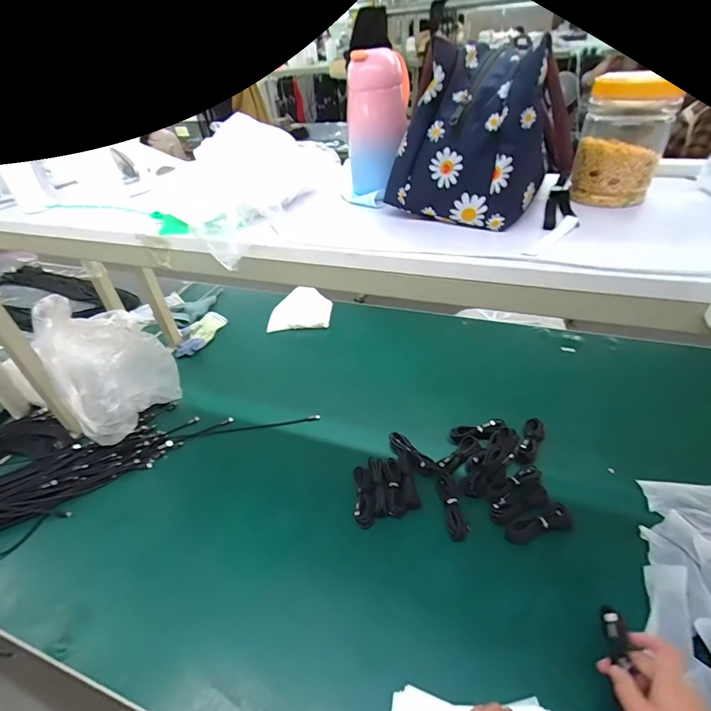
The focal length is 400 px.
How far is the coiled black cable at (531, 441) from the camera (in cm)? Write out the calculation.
Edges: (538, 419), (522, 465)
Physical span ≈ 9.5 cm
Apparent span = √((538 − 522)² + (465 − 419)²) = 49 px
Distance from the camera = focal length × physical span / apparent span = 400 × 9.5 / 49 = 77.6 cm
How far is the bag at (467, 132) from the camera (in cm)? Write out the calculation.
Edges: (480, 41), (480, 229)
Physical span ≈ 20.1 cm
Apparent span = 229 − 41 = 188 px
Distance from the camera = focal length × physical span / apparent span = 400 × 20.1 / 188 = 42.8 cm
